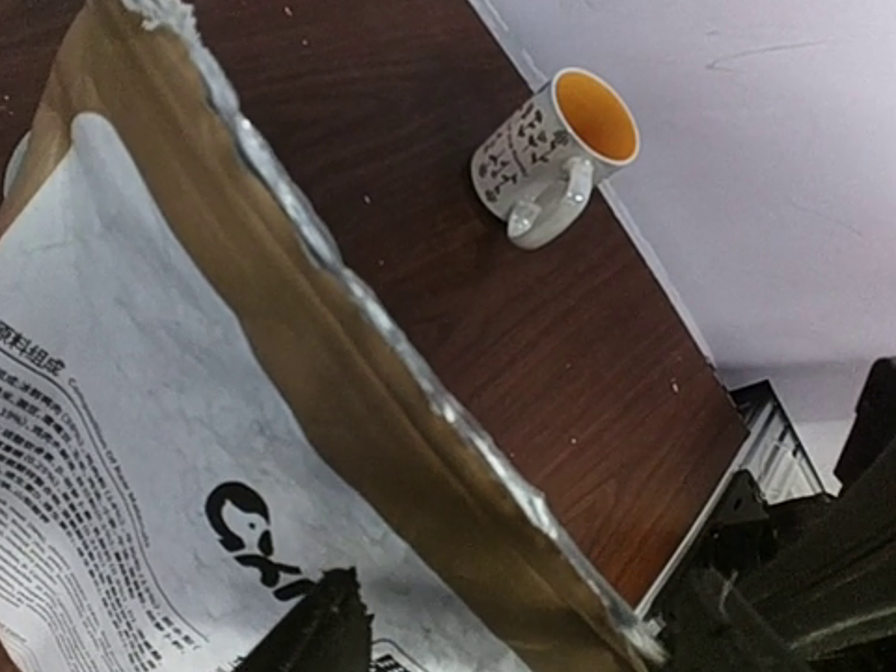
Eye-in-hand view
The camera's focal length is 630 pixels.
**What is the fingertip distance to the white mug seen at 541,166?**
About 0.396 meters.

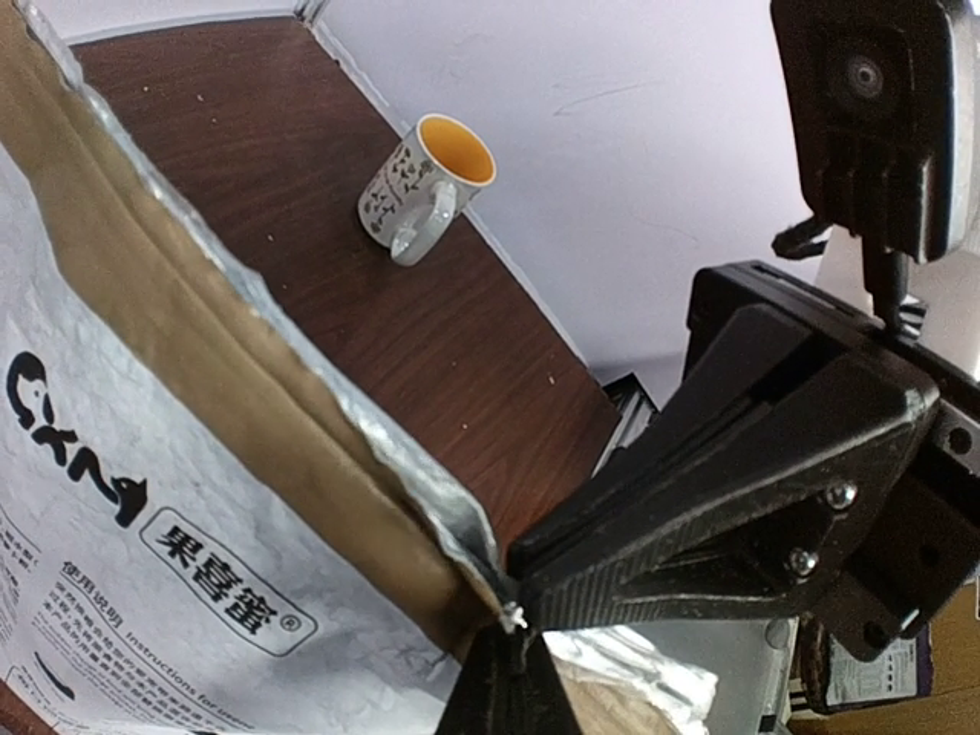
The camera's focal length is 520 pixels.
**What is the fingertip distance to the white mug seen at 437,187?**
About 0.394 meters.

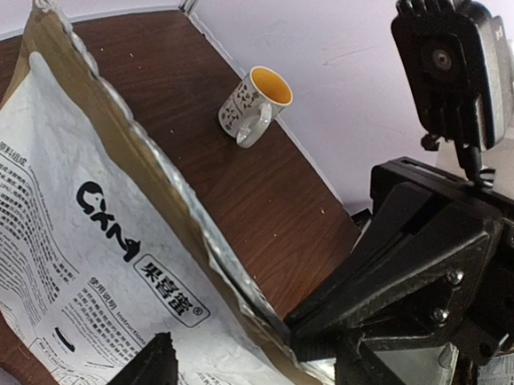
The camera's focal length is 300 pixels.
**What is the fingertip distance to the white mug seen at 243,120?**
About 0.440 meters.

